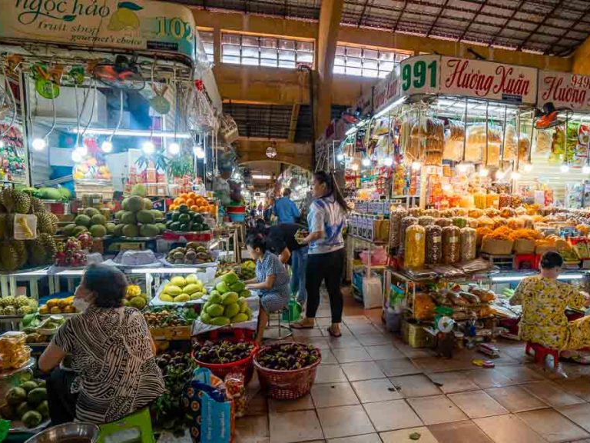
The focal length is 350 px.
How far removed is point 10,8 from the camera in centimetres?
351

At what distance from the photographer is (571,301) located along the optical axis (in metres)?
3.42

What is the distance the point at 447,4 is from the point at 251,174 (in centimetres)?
1517

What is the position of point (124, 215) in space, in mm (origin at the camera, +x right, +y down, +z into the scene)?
(-1875, -63, 4148)

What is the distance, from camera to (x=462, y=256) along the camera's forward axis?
4.48 m

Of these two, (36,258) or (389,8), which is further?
(389,8)

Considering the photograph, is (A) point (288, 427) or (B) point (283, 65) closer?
(A) point (288, 427)

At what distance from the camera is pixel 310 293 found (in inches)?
192

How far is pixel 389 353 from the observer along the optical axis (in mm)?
4192

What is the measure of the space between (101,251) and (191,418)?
2161 millimetres

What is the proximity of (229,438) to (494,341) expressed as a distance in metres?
3.70

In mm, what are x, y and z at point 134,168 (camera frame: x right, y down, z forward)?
(-2462, -818, 5770)

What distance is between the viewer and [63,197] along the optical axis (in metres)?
4.82

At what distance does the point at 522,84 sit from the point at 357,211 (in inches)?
146

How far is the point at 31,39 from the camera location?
11.6ft

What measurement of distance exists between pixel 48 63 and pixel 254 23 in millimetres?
8383

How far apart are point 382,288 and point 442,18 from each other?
8.81 meters

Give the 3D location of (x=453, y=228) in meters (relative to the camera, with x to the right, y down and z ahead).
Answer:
(2.10, 0.10, 4.41)

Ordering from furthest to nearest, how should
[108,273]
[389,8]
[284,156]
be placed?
[284,156], [389,8], [108,273]

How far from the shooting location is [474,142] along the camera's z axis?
524 centimetres

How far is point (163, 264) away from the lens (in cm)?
373

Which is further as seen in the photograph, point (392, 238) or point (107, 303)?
point (392, 238)

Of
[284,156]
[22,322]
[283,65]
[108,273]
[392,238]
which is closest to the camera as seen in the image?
[108,273]
